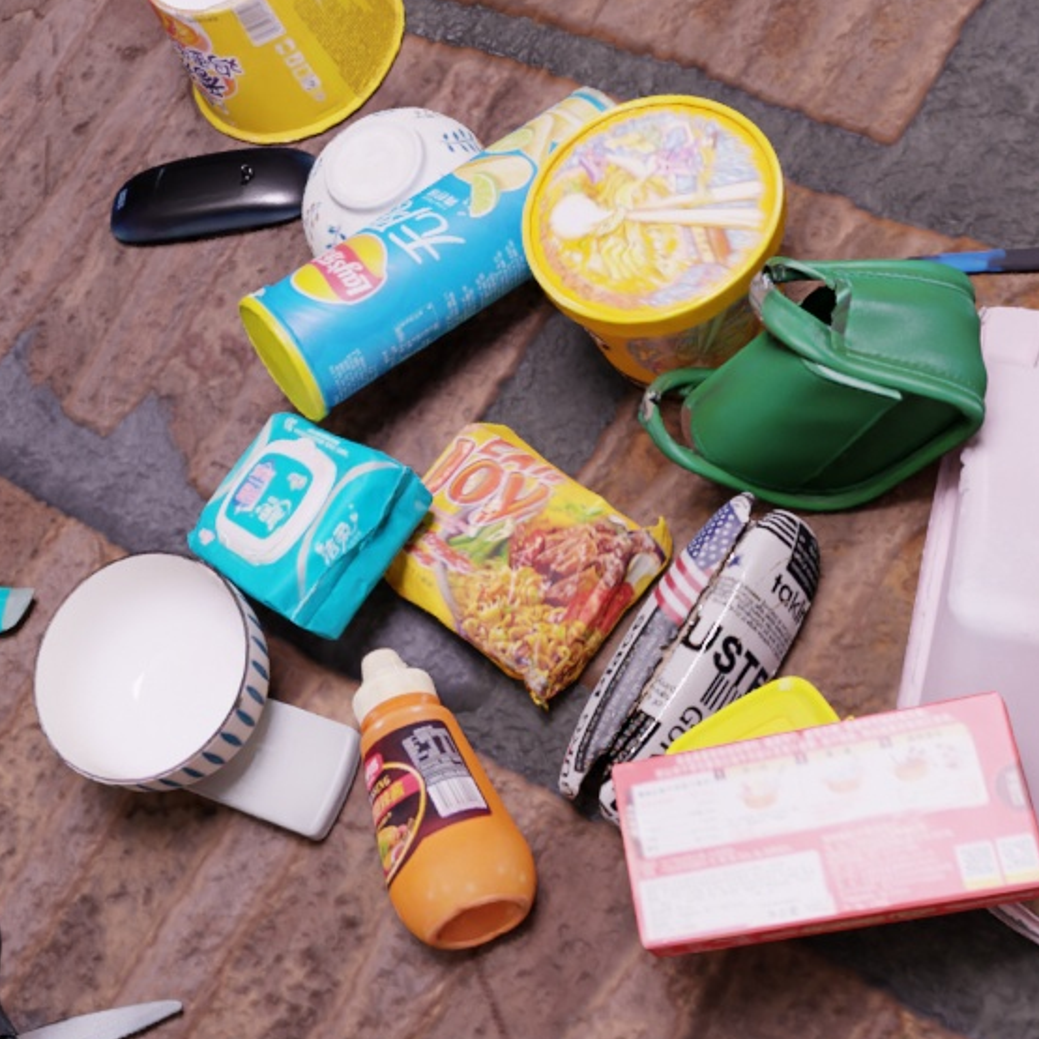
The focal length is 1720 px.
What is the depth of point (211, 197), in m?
0.995
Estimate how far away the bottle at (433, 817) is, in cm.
80.5
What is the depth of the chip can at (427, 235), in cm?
86.8
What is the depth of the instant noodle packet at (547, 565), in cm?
83.9
